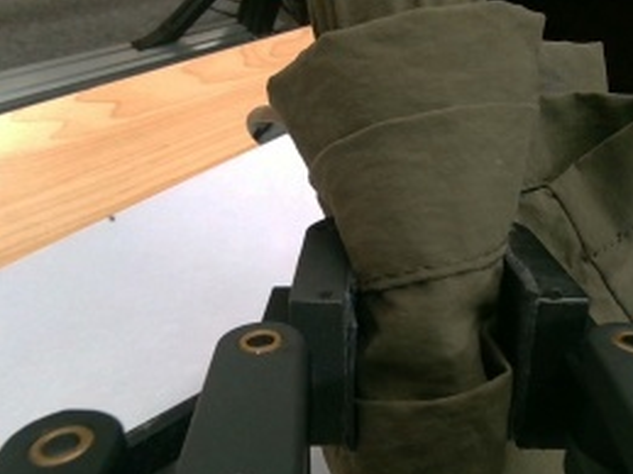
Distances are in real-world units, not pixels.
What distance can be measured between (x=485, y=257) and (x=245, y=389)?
4.5cm

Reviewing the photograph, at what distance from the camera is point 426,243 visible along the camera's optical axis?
0.275 ft

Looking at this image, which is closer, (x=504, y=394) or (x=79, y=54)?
(x=504, y=394)

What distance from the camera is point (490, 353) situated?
85mm

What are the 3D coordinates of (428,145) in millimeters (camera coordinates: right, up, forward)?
(18, 14, 83)

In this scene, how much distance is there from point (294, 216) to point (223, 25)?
141.0cm

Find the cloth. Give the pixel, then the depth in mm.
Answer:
(428, 204), 83 mm

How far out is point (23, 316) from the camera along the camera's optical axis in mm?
240

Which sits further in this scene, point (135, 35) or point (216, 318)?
point (135, 35)

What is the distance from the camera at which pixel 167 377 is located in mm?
244

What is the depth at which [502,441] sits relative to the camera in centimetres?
8.2

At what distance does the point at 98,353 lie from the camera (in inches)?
9.49

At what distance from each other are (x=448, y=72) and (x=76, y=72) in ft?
4.533

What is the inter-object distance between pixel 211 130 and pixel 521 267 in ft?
1.036

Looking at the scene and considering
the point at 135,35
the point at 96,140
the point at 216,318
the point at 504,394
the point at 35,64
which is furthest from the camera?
the point at 135,35

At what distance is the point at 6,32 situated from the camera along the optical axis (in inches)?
50.93

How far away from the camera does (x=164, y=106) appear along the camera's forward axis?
1.216 feet

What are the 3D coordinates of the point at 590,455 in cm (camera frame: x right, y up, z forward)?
(3.8, -3.0, 7.0)
